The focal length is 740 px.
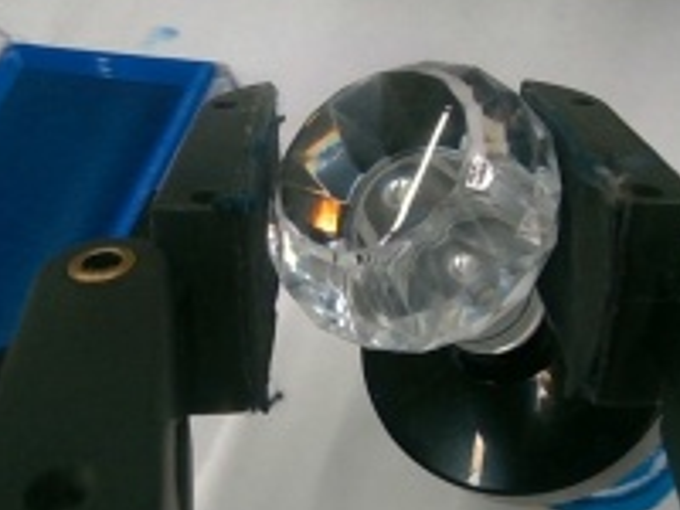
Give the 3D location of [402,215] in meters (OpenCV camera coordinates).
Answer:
(0.006, -0.004, 0.068)

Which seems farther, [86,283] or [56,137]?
[56,137]

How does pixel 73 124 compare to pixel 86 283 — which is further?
pixel 73 124

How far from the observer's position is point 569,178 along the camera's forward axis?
0.073m

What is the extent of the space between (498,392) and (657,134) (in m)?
0.112

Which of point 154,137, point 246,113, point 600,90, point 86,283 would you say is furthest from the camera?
point 154,137

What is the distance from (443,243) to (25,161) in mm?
183

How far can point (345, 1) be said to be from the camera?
0.742 ft

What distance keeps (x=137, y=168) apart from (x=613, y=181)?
159 mm

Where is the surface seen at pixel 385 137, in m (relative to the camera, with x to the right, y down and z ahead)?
(0.005, -0.012, 0.072)

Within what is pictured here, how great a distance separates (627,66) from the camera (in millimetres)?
185

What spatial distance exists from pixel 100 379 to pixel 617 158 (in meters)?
0.050

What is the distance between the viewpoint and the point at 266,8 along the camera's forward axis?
23.6 cm

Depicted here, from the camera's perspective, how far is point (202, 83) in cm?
20.8

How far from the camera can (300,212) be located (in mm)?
73

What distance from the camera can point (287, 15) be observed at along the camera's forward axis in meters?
0.231

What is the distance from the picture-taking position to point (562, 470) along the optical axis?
0.089 meters
